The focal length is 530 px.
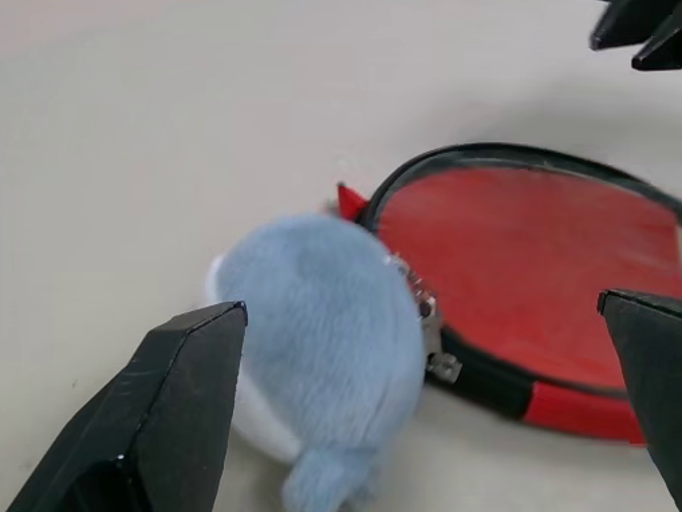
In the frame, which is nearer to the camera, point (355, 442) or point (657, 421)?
point (657, 421)

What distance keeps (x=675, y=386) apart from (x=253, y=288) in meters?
0.105

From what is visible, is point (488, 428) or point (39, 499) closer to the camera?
point (39, 499)

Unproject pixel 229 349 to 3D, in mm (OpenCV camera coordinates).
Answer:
(-20, 17, 97)

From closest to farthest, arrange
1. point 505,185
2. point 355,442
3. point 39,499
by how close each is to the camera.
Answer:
point 39,499
point 355,442
point 505,185

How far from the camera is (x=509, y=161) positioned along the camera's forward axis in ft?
0.977

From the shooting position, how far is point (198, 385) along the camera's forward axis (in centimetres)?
8.0

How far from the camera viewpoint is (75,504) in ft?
0.190

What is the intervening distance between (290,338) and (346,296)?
1.9cm

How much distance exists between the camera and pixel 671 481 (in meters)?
0.078

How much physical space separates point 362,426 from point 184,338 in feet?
0.253

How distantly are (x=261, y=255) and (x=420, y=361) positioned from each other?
5.6 centimetres

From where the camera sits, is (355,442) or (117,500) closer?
(117,500)

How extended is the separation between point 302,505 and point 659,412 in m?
0.090

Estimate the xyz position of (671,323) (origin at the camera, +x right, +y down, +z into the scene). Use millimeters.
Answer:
(52, 11, 79)

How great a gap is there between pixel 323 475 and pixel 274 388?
2.6cm

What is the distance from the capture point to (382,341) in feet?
0.464

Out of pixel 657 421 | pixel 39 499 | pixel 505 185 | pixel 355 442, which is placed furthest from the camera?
pixel 505 185

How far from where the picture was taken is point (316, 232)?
152 millimetres

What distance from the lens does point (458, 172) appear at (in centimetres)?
28.6

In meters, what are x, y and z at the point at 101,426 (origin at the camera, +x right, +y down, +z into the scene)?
(-0.029, 0.021, 0.064)

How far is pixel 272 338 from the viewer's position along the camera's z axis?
0.459 feet

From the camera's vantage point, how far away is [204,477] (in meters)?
0.079
